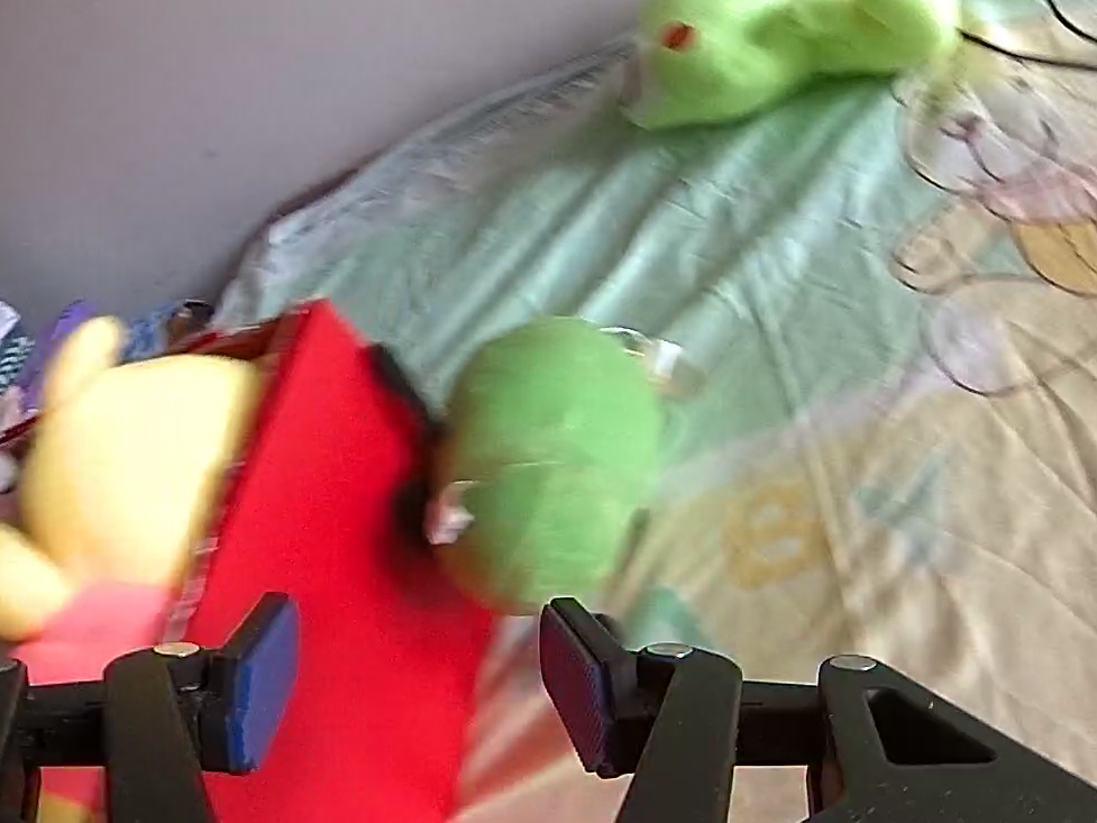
Q1. Wider than 3 centimeters? I mean the round green plush.
A1. yep

Q2. how far between the pale green printed sheet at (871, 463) and the round green plush at (544, 463)
A2. 11.5 centimeters

Q3. Depth to the round green plush, please.
A3. 22.4 centimeters

Q4. Tell me the distance from the viewpoint to the pale green printed sheet.
A4. 24.5 centimeters

